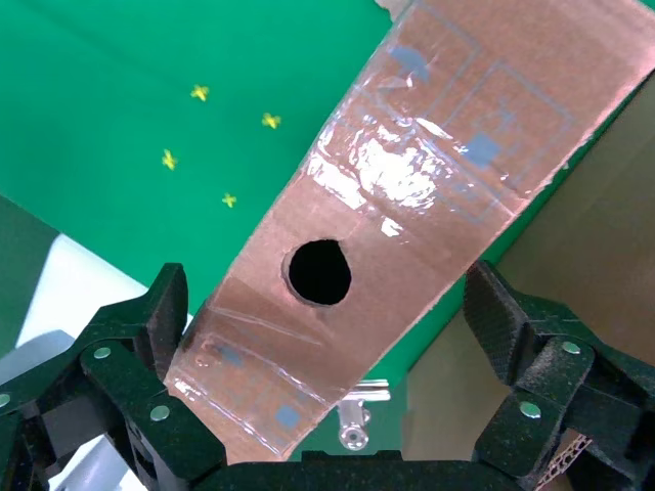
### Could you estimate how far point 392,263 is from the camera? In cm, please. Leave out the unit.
11.5

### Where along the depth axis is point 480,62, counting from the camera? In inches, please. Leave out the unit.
3.9

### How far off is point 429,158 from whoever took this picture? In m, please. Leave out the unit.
0.107

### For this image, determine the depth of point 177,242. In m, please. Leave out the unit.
0.398

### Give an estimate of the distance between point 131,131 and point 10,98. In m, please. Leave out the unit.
0.120

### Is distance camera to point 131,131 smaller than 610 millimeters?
Yes

